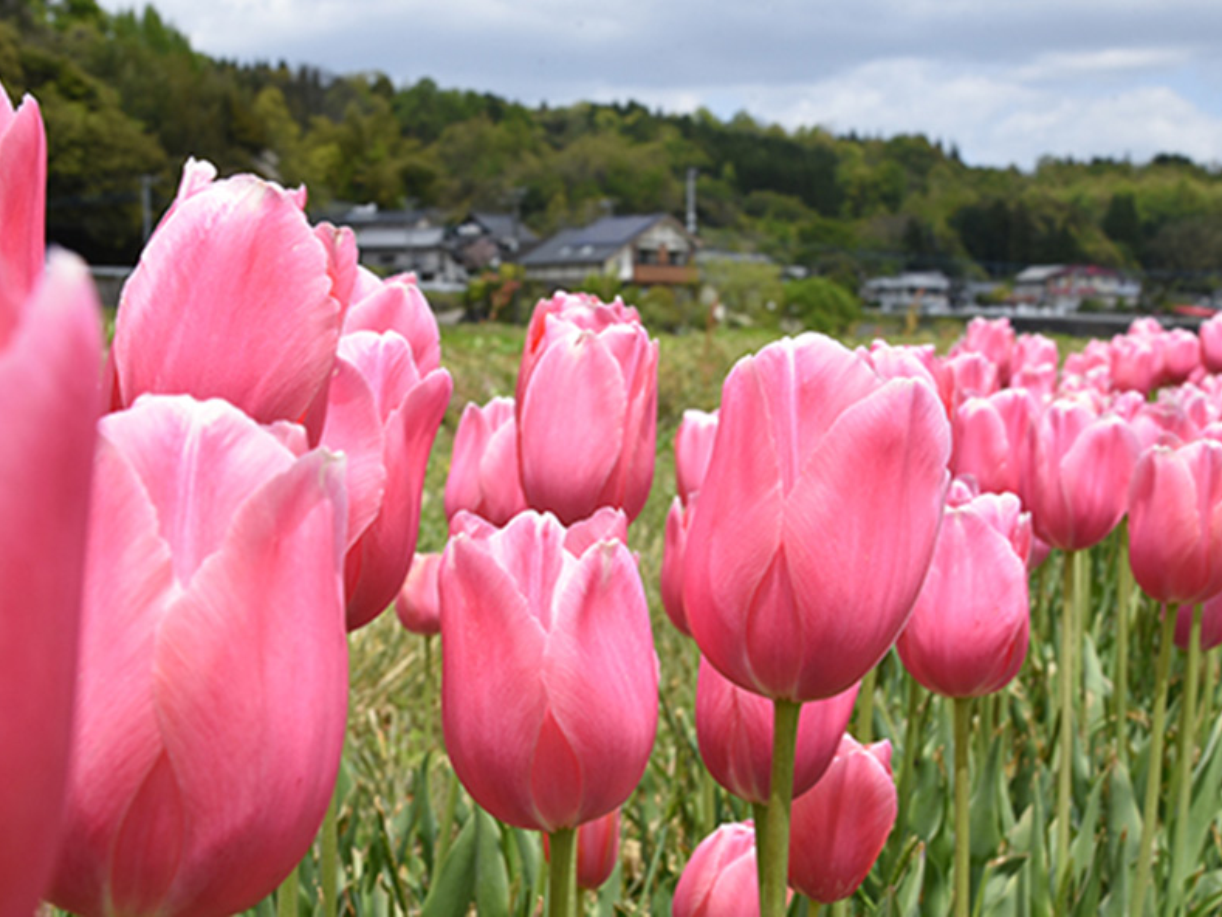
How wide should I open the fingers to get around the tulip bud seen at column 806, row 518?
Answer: 5.0 cm.
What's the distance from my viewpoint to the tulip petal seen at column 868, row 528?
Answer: 34.3 cm.
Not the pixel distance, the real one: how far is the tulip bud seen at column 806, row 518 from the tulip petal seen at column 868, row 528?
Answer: 1.3 cm.
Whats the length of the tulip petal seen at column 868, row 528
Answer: 6.8 cm.
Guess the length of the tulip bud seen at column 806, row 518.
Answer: 7.4 cm.
